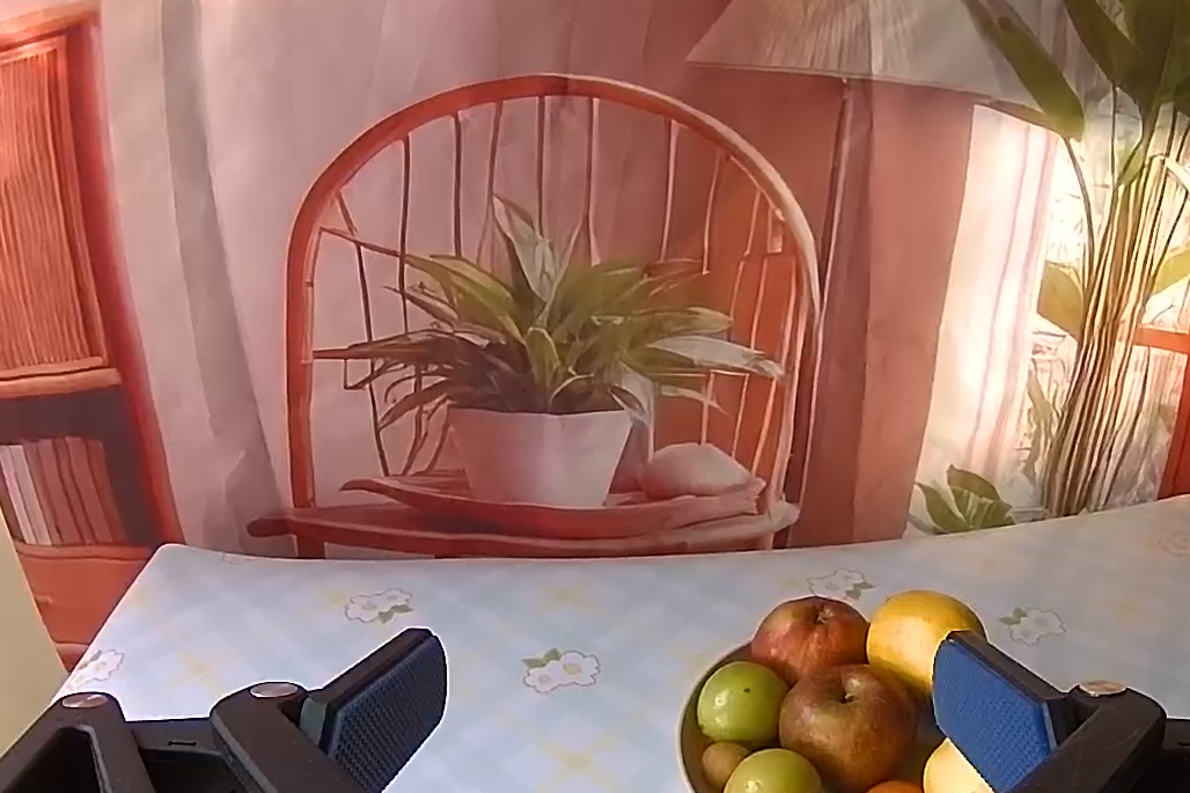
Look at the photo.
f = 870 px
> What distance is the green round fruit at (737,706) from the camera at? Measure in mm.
413 mm
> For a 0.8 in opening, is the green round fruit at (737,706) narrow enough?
No
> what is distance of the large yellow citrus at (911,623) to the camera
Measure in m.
0.41 m
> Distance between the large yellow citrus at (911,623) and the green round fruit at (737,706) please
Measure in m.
0.10 m
